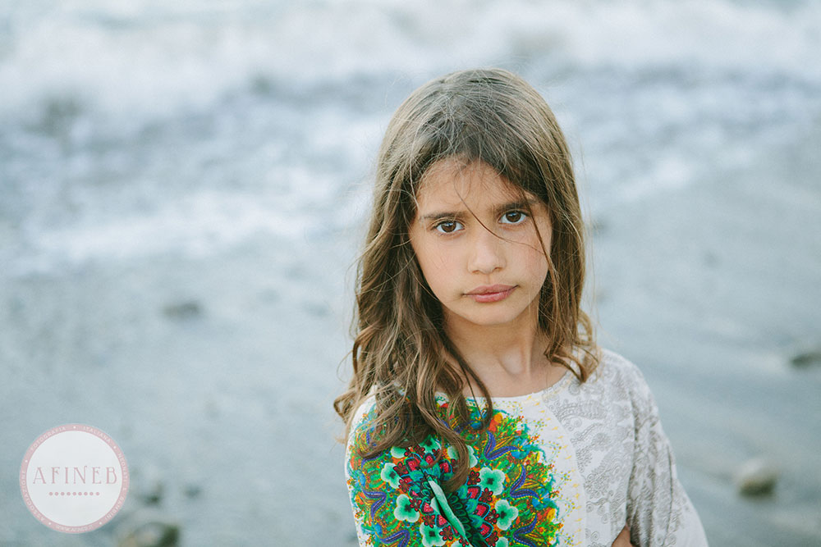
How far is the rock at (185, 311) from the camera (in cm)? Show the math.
Edge pixels: (162, 313), (202, 307)
Actual size ≈ 17.2 cm
Size in the image = sqrt((202 - 162)^2 + (313 - 307)^2) = 40 px
Focal length ≈ 810 px
Distance from the camera = focal length * actual size / size in the image = 810 * 17.2 / 40 = 348.3 cm
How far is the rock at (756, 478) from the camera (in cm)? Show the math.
Edge pixels: (735, 477), (778, 477)
Actual size ≈ 13.4 cm
Size in the image = 778 - 735 = 43 px
Distance from the camera = focal length * actual size / size in the image = 810 * 13.4 / 43 = 252.4 cm
